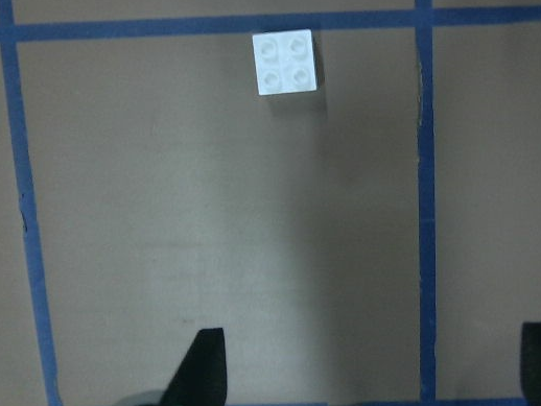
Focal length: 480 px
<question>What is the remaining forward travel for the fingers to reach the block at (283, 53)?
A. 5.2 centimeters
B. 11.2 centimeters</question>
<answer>B. 11.2 centimeters</answer>
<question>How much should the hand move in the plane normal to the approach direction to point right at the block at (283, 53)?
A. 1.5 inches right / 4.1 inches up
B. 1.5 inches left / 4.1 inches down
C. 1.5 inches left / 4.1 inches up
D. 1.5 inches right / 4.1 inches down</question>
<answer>C. 1.5 inches left / 4.1 inches up</answer>
